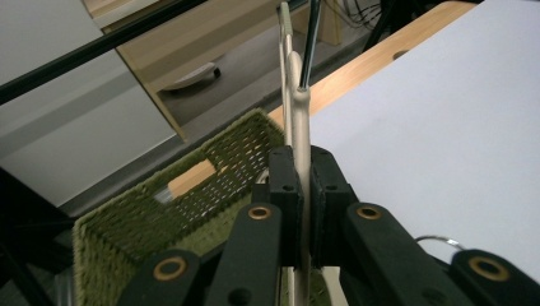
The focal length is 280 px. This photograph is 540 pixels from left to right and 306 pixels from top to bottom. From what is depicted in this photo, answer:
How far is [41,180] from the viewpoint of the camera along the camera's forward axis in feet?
4.181

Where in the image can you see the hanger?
(299, 109)

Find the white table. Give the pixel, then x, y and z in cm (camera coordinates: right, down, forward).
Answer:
(446,128), at (26.1, -3.7, 40.7)

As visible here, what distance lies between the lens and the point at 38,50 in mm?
1022

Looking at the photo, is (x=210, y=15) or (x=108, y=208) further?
(x=210, y=15)

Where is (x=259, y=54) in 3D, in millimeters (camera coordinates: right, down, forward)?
(-83, -717, 2005)

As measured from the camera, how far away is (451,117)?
41.7 cm

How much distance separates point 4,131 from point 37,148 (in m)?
0.124

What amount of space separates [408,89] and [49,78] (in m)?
1.001

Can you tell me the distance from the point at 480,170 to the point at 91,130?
144.2 cm

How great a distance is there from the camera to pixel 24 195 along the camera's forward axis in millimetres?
1003

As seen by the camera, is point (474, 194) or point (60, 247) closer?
point (474, 194)

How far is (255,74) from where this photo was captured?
1.824 m

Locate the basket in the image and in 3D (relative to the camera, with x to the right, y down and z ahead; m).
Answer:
(191, 204), at (-0.109, 0.071, 0.382)

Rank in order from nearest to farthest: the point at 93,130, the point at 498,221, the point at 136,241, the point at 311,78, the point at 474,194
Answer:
the point at 498,221 → the point at 474,194 → the point at 136,241 → the point at 93,130 → the point at 311,78

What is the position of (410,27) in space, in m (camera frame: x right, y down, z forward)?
(0.329, -0.295, 0.644)

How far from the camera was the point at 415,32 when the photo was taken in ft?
2.047

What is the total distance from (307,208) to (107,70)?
4.439 ft

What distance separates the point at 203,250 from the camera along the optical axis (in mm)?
374

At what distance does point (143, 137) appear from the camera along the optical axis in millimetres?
1428
